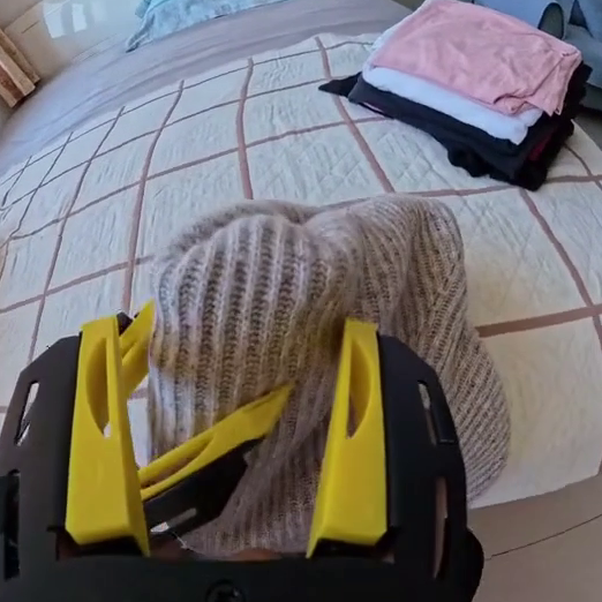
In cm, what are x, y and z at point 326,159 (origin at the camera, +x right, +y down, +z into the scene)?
(4.5, -21.3, 47.4)

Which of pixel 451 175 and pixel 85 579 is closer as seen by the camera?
pixel 85 579

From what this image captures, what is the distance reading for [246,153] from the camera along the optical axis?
517 mm

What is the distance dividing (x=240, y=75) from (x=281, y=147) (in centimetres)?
38.8

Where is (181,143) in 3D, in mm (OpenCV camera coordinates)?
(-219, -320, 577)

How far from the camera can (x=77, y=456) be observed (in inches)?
2.15

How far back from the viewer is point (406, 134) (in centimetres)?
48.6

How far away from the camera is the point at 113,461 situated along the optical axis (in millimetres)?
56

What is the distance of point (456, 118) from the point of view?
405 millimetres

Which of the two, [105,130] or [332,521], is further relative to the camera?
[105,130]

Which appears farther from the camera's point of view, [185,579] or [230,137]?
[230,137]

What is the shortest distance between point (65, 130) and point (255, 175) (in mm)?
869

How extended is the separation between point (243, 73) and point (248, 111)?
229 millimetres

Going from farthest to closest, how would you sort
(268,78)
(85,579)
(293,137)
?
(268,78), (293,137), (85,579)

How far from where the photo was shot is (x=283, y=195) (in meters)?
0.447

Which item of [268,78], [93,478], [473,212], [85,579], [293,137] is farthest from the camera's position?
[268,78]

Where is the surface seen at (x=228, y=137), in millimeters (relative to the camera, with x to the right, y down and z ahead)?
(-119, -304, 553)

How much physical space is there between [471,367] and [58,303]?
0.556m

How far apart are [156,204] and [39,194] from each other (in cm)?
45.2

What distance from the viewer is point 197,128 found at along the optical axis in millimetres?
597

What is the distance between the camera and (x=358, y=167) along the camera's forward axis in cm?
45.7

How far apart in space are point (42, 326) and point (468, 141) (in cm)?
69.6

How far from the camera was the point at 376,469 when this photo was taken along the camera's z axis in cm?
6.8
